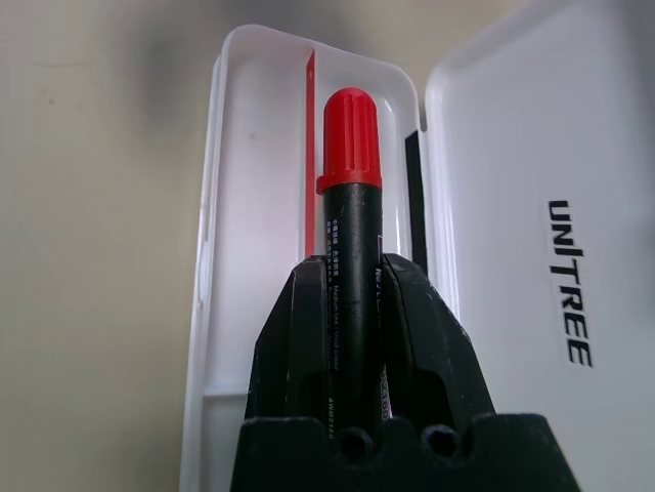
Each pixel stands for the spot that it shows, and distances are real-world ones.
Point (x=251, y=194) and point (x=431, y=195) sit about 2.9 inches from each other.
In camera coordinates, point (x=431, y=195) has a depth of 6.7 inches.
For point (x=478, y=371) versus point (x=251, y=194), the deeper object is point (x=251, y=194).
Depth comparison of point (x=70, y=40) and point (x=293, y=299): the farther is point (x=70, y=40).
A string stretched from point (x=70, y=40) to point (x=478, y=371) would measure 6.7 inches.
